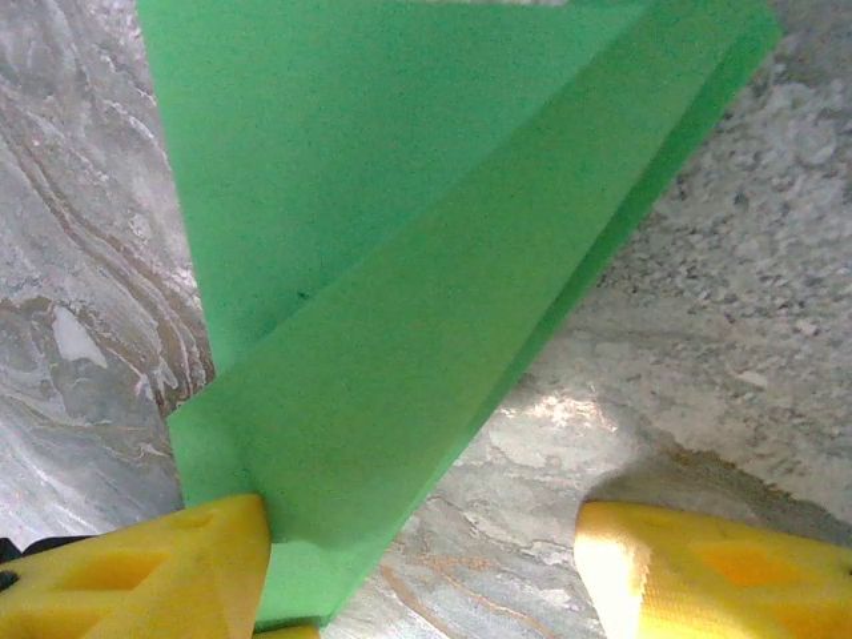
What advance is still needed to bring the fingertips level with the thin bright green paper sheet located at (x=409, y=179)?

0.4 inches.

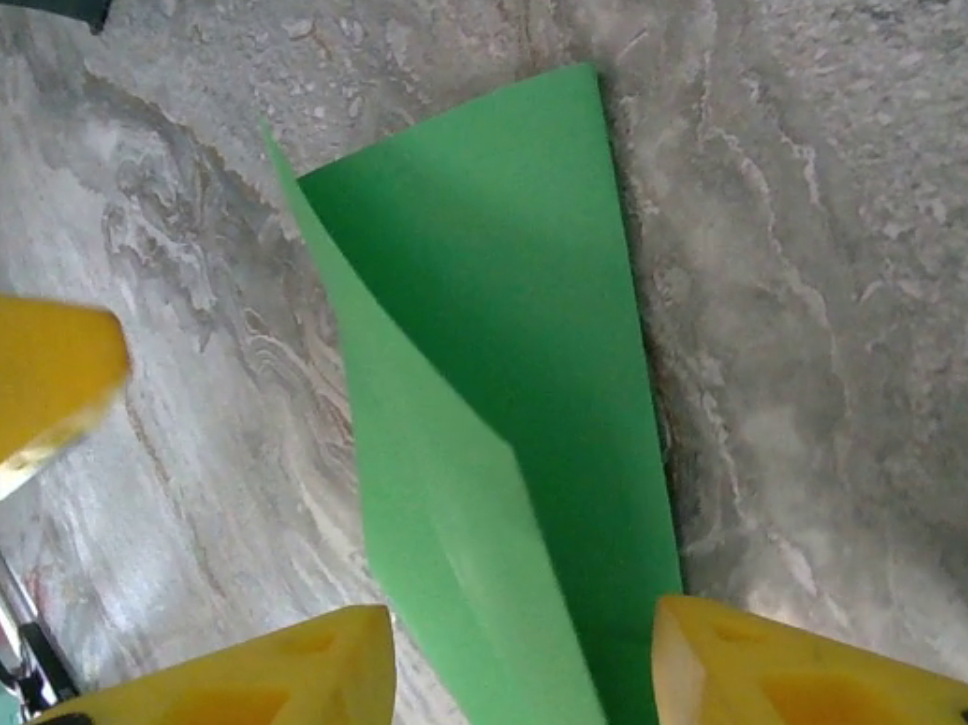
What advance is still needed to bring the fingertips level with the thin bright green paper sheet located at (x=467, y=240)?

2.8 inches.

